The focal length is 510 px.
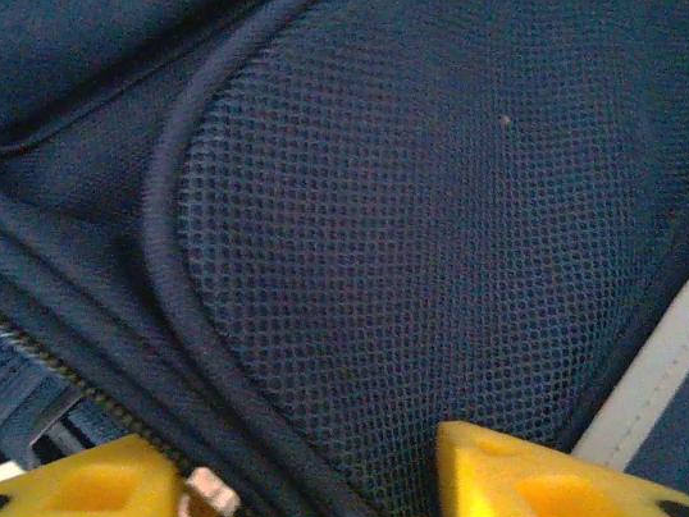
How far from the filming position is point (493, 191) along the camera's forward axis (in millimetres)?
116

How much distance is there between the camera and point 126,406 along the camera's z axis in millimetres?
75

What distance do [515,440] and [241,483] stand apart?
45 mm

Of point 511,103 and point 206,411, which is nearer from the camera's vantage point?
point 206,411

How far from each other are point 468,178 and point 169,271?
0.222 feet

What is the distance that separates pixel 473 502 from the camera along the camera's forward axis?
0.071m

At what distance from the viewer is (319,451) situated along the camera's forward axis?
0.083 m

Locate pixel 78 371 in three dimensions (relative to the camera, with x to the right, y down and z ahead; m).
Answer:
(-0.041, 0.017, 0.075)

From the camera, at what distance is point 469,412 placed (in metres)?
0.101

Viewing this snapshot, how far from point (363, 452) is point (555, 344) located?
0.050 metres

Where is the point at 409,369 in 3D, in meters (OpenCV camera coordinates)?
(0.013, 0.022, 0.099)

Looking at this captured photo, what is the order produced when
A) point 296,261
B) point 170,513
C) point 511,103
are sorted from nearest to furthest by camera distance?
point 170,513 < point 296,261 < point 511,103

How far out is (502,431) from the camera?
102mm

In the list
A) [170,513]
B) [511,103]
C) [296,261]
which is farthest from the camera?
[511,103]

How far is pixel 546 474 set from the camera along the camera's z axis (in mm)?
72

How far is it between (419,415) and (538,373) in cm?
2.9

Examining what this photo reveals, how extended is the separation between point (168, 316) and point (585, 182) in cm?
9.8

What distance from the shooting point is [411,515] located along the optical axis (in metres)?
0.087

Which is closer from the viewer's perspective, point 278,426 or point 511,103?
point 278,426

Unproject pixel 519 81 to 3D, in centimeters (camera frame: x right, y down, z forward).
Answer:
(4.2, -4.3, 12.3)

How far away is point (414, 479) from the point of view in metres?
0.091
